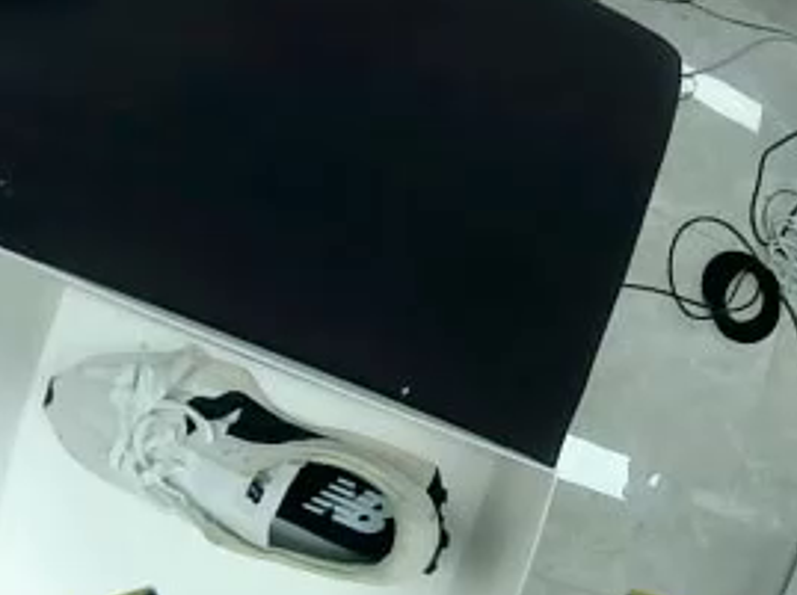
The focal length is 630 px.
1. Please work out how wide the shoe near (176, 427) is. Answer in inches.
3.5 inches
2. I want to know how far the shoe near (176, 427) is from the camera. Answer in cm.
37.3 centimetres
